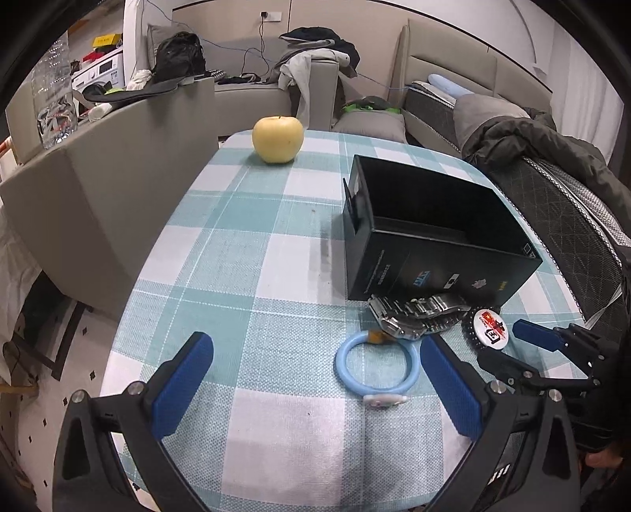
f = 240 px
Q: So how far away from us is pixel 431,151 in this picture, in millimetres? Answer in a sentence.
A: From where the picture was taken, pixel 431,151 is about 483 millimetres away.
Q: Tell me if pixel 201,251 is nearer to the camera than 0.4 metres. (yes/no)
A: Yes.
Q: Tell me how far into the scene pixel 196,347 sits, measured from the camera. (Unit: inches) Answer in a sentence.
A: Pixel 196,347 is at a depth of 3.6 inches.
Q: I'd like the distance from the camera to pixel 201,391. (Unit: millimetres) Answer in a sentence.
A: From the lens, pixel 201,391 is about 132 millimetres away.
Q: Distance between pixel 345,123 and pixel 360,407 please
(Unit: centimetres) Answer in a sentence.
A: Measured point to point, pixel 345,123 and pixel 360,407 are 153.5 centimetres apart.
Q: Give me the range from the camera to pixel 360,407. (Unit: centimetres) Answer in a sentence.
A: Along the camera's viewing axis, pixel 360,407 is 13.7 centimetres out.
